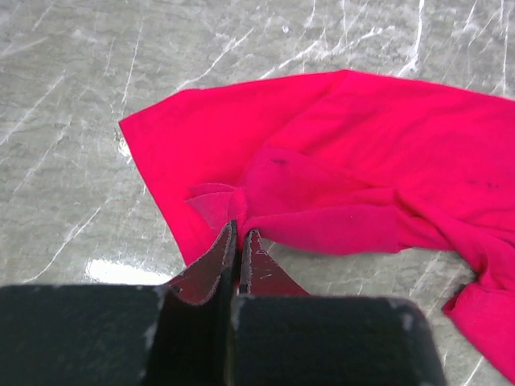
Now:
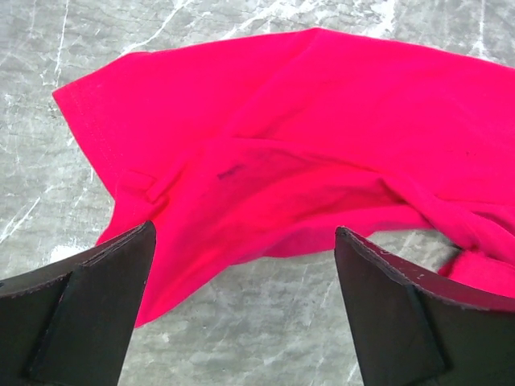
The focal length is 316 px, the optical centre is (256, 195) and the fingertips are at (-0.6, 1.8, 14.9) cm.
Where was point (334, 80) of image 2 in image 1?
[361, 114]
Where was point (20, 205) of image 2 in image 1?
[84, 212]
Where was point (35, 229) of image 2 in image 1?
[94, 234]
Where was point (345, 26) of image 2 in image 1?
[373, 67]
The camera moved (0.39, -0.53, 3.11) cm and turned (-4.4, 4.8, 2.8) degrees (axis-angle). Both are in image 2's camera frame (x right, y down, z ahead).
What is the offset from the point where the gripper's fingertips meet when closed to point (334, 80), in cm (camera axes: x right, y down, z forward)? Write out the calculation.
Match in image 1: (361, 114)
Lens distortion: small
With the camera's turn undone = (361, 114) rotated by (4.4, -4.8, -2.8) degrees = (330, 85)
Shift in y = 85 - 80 = 5 px, too small to triangulate
Depth ~ 29.4 cm
Right of the camera = (x - centre x) * depth / focal length = (334 - 256) * 29.4 / 316 = 7.3 cm
Down from the camera = (y - centre y) * depth / focal length = (80 - 195) * 29.4 / 316 = -10.7 cm
From the fingertips = (right, down, depth) - fingertips = (7.3, -10.7, 29.4) - (-0.6, 1.8, 14.9) = (7.9, -12.5, 14.5) cm
Between the fingers? no
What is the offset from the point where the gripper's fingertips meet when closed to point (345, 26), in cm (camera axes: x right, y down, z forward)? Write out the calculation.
Match in image 1: (373, 67)
Lens distortion: small
With the camera's turn undone = (373, 67) rotated by (4.4, -4.8, -2.8) degrees = (340, 37)
Shift in y = 37 - 26 = 11 px
Pixels from centre = 37 - 195 = -158 px
Depth = (focal length * move down - pixels from centre * move ahead) / shift = (316 * (-0.53) - (-158) * 3.11) / 11 = (-167.48 - (-491.38)) / 11 = 323.9 / 11 = 29.4 cm
Right of the camera ~ 8.4 cm
Down from the camera ~ -15.8 cm
From the fingertips = (right, down, depth) - fingertips = (8.4, -15.8, 29.4) - (-0.6, 1.8, 14.9) = (9.0, -17.6, 14.5) cm
Between the fingers? no
